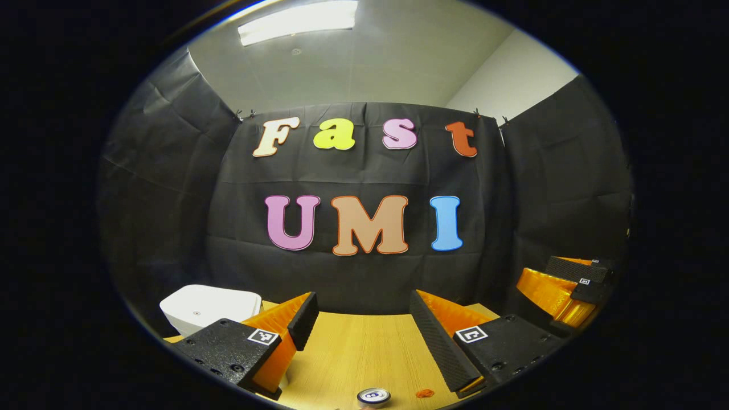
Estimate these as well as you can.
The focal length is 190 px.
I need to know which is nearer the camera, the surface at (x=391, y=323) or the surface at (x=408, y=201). The surface at (x=391, y=323) is in front.
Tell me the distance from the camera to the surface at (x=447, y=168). I'd say 78.6 centimetres.
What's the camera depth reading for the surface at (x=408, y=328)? It's roughly 49.9 centimetres from the lens.
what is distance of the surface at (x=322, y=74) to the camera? It's about 145.0 centimetres away.
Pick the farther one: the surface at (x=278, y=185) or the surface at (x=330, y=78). The surface at (x=330, y=78), I'd say.
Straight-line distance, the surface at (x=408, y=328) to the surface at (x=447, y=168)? Just about 80.4 centimetres.
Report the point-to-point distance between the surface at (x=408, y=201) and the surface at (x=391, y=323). They're about 59.2 centimetres apart.
